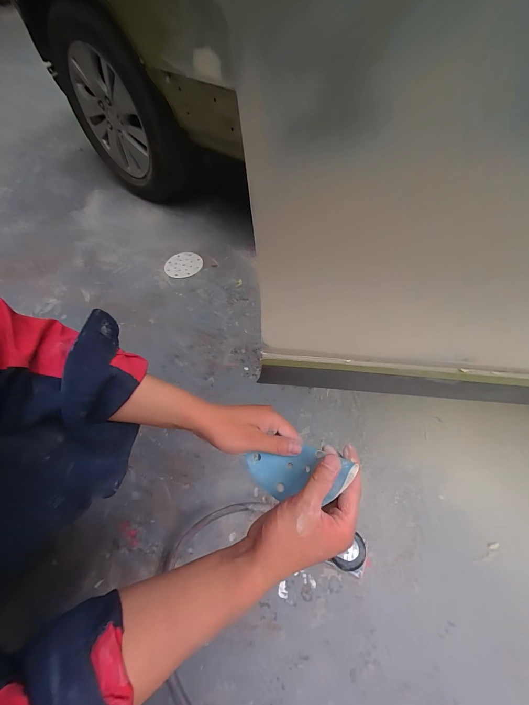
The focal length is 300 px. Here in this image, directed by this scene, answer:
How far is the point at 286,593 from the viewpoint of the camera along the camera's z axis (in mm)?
578

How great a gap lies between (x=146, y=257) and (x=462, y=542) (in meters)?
1.301

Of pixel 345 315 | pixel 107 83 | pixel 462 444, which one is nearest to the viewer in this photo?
pixel 345 315

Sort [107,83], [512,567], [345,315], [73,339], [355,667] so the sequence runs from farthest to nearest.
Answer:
1. [107,83]
2. [512,567]
3. [355,667]
4. [73,339]
5. [345,315]

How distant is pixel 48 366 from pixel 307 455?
0.320 metres

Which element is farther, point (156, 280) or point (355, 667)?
point (156, 280)

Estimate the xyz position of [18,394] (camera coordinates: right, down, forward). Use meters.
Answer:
(-0.290, 0.050, 0.349)

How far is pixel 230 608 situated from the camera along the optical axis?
0.269 m

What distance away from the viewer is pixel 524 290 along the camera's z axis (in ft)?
0.690

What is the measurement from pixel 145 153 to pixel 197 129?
13.99 inches

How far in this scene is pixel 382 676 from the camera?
20.11 inches

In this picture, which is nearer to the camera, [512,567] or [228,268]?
[512,567]

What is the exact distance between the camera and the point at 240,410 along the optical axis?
1.214 feet

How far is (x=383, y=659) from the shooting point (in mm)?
523

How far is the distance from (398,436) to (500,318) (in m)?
0.571

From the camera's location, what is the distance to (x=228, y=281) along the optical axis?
3.566 feet

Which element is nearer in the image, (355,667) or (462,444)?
(355,667)

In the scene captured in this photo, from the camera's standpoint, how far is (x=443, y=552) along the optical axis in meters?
0.607

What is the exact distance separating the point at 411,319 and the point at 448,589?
0.634 meters

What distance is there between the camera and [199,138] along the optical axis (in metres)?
0.967

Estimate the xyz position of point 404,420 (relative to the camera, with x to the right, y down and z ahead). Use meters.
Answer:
(0.351, 0.171, 0.746)

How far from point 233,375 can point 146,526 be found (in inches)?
16.36

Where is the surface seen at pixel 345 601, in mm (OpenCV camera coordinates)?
(156, 478, 569)
